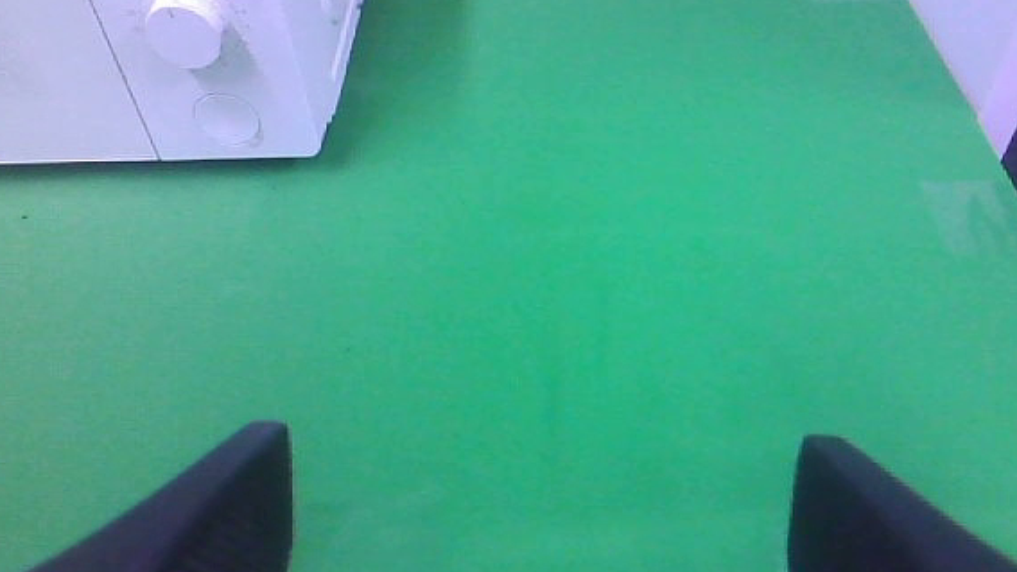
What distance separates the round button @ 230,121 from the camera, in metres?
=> It's roughly 0.491 meters from the lens.
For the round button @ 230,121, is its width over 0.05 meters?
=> no
